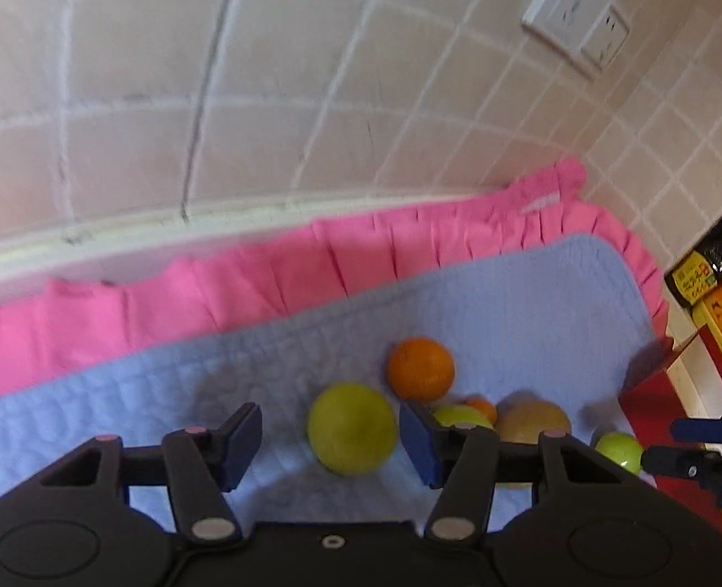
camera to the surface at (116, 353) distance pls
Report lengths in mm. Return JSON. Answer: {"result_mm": 178}
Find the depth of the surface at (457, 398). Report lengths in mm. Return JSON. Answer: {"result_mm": 270}
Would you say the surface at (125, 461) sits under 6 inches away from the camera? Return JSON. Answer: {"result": true}
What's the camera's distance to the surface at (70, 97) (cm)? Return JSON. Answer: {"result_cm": 13.5}
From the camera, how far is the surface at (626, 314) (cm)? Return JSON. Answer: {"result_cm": 44.5}
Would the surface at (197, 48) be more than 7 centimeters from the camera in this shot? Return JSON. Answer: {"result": true}
